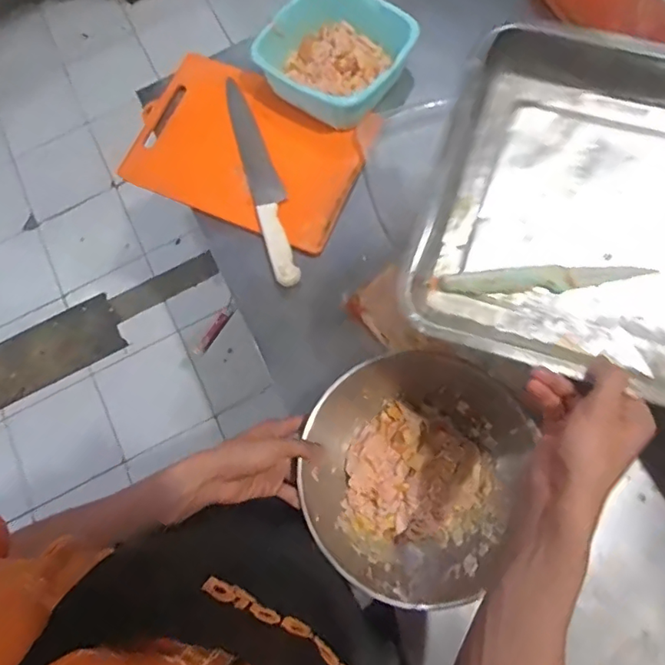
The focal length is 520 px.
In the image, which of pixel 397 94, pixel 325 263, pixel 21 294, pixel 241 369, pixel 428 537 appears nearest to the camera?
pixel 428 537

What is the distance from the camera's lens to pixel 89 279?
1750 millimetres

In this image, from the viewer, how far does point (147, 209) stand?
5.825 ft

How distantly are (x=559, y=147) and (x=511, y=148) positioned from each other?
0.144 ft

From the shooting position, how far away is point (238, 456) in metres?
0.564

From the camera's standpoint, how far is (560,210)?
484mm

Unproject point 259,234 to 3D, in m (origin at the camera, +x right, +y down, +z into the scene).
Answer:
(-0.107, -0.143, 0.761)

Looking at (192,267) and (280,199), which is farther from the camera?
(192,267)

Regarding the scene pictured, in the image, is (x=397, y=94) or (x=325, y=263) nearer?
(x=325, y=263)

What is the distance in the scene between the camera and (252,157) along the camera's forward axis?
2.605 ft

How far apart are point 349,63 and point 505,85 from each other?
401mm

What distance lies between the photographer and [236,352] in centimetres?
156.7

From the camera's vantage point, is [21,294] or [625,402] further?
[21,294]

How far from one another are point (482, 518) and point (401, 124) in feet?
1.885

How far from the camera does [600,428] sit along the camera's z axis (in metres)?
0.385

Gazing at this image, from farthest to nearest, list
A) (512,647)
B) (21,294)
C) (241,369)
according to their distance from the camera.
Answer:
(21,294) → (241,369) → (512,647)

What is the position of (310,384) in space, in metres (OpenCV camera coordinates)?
(-0.030, 0.072, 0.724)

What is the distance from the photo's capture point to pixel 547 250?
0.483 m

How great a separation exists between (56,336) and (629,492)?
1.680 meters

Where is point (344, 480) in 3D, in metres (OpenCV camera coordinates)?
(0.015, 0.184, 0.649)

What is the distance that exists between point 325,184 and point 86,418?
1.274m

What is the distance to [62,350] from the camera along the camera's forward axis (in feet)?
5.585

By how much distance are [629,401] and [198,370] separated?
1.367 m
